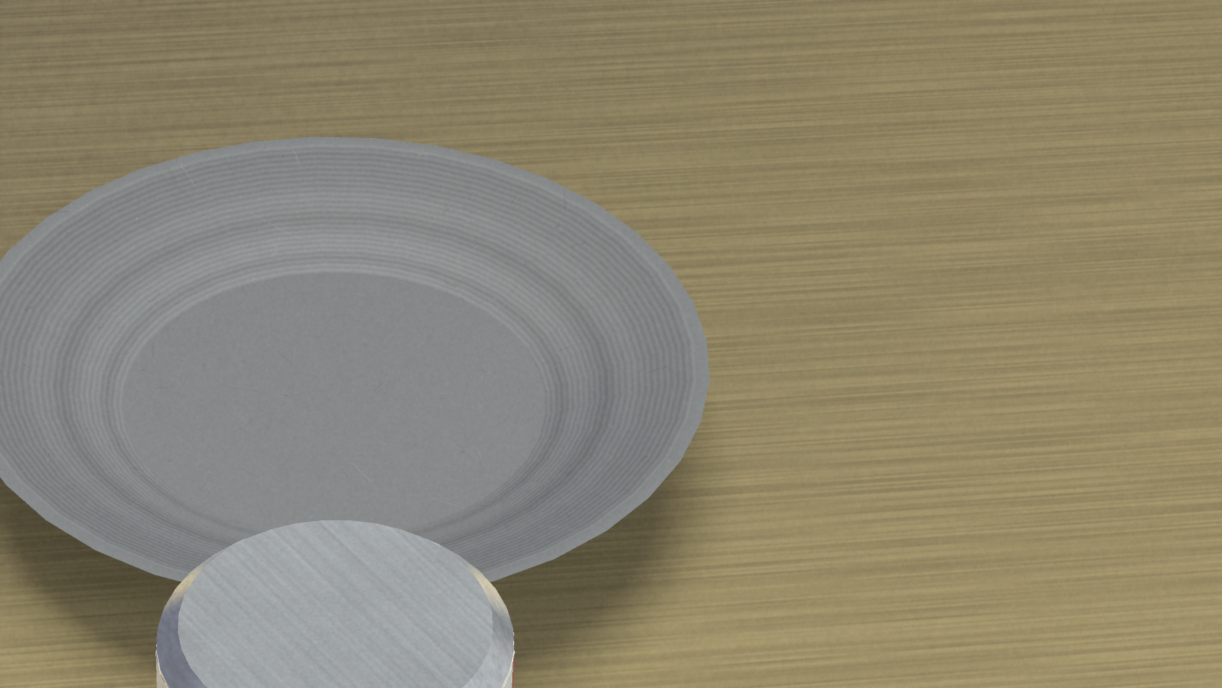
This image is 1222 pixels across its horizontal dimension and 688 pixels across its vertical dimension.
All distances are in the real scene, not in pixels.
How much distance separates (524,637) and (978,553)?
0.369 ft

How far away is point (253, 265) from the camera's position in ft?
3.332

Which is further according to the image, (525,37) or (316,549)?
(525,37)

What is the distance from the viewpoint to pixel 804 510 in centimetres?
95.9

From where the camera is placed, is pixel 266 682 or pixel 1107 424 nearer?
pixel 266 682

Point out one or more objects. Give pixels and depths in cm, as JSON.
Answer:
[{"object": "plate", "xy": [341, 355], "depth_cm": 99.2}]

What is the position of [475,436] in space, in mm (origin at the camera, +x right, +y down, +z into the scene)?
(-33, 22, 969)

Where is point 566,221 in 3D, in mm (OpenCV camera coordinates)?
(-11, -31, 1019)

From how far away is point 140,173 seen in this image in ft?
3.358

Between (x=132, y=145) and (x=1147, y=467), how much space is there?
0.933 ft

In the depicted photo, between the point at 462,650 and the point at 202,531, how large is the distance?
0.677ft

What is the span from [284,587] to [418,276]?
0.278 m

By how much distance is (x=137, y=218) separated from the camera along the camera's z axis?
1014mm

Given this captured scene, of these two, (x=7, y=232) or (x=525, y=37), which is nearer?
(x=7, y=232)

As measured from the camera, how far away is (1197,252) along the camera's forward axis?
104.9 cm

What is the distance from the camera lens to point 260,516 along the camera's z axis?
94.2 cm

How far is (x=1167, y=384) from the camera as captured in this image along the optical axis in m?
1.004

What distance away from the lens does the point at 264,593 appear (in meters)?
0.744
